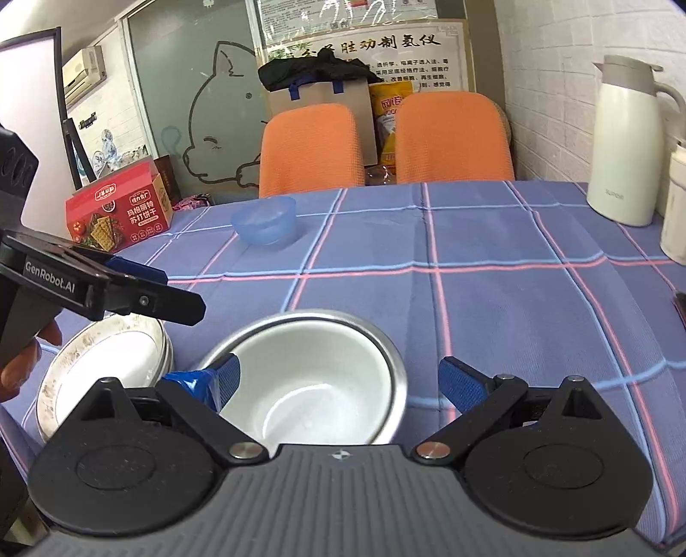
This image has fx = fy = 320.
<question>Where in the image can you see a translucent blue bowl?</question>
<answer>(265, 223)</answer>
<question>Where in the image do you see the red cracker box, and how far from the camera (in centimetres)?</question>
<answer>(118, 210), 53.9 cm</answer>
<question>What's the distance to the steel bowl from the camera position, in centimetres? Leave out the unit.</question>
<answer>19.6</answer>
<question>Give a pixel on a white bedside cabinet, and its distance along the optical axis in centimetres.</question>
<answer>Can't see any white bedside cabinet.</answer>
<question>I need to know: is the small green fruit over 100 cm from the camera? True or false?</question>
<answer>Can't see any small green fruit.</answer>
